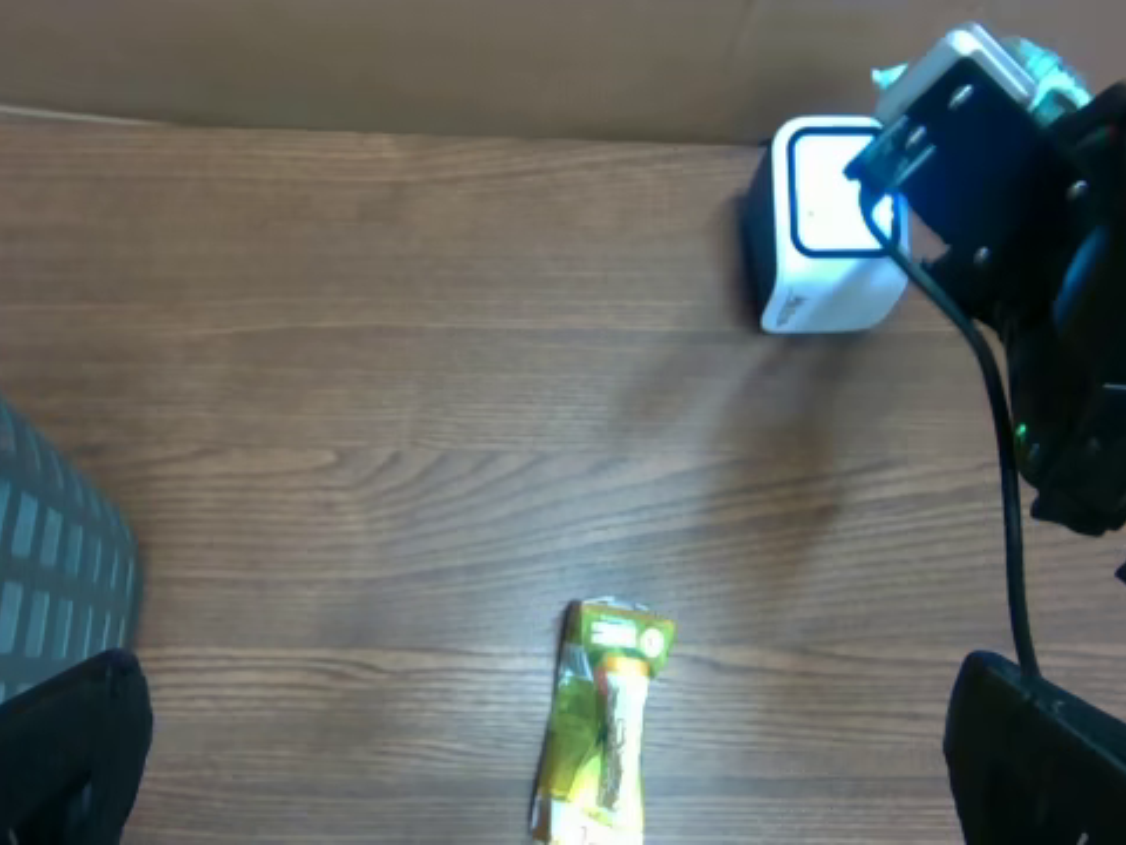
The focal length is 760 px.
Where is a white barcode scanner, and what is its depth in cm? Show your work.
Position in the image: (826, 278)
Endpoints: (800, 117), (835, 333)
Size in the image = √((835 − 800)² + (333 − 117)²) = 219 px
True size ≈ 14.3 cm
Distance from the camera = focal length × true size ÷ size in the image = 760 × 14.3 ÷ 219 = 49.6 cm
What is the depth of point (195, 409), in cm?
49.1
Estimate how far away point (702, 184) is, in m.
0.575
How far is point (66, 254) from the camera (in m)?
0.525
